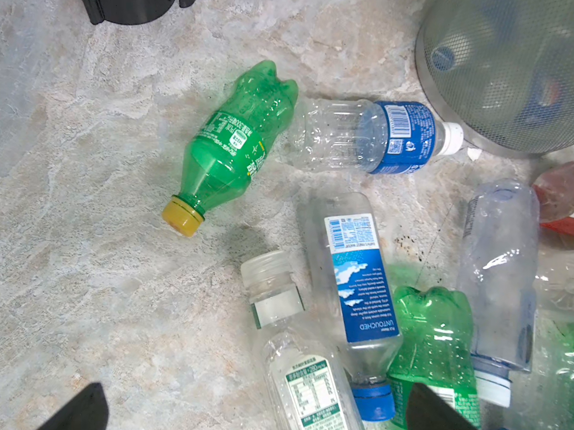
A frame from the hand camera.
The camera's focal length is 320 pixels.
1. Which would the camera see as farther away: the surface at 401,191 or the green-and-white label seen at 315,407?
The surface at 401,191
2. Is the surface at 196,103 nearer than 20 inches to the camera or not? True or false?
True
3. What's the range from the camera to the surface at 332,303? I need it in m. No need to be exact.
0.26 metres
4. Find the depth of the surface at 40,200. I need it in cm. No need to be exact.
26 centimetres
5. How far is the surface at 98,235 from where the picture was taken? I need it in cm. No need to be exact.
26 centimetres
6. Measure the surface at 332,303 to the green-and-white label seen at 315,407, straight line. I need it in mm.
70 millimetres
